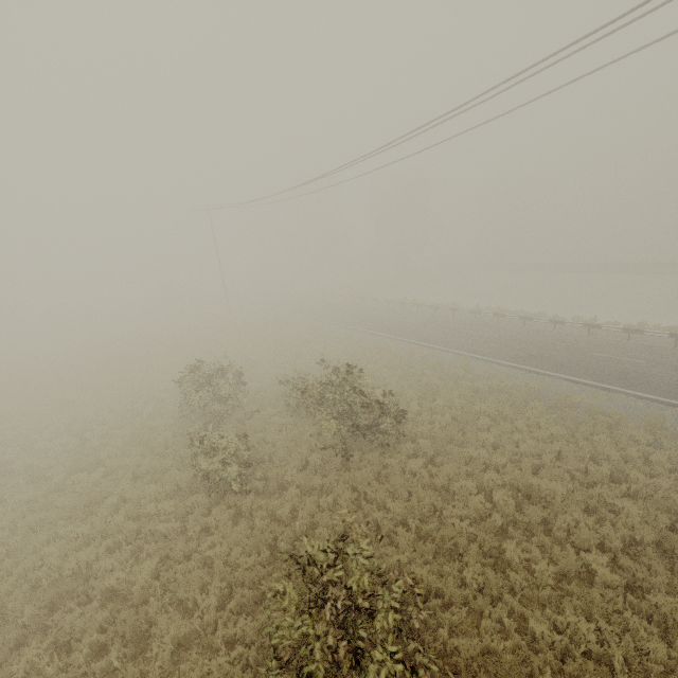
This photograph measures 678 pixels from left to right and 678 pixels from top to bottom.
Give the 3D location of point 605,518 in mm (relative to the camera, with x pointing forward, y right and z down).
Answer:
(8906, 7000, 4718)

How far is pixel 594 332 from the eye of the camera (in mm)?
22391

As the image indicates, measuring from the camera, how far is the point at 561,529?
27.9 ft

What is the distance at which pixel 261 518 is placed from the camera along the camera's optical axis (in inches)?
389

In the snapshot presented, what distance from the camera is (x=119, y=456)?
14094 millimetres

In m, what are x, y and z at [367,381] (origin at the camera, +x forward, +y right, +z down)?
(11.93, 0.99, 1.51)

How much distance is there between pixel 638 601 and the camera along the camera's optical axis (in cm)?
677

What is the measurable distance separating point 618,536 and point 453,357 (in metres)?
12.8

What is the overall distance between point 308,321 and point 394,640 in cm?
2873

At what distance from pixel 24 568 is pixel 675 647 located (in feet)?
48.4

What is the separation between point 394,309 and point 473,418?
21.3 metres

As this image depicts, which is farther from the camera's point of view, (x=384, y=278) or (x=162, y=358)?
(x=384, y=278)

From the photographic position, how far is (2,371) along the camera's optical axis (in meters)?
26.6

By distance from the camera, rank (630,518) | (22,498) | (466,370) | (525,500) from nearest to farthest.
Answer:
(630,518)
(525,500)
(22,498)
(466,370)

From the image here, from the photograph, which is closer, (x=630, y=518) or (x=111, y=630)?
(x=111, y=630)

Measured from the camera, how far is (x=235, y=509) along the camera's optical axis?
10328 mm

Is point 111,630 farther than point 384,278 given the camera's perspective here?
No

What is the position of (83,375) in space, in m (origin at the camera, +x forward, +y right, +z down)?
(24.16, -18.23, 2.60)

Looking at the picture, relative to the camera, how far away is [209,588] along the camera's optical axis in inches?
305

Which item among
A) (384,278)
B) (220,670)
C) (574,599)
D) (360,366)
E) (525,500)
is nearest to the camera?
(220,670)
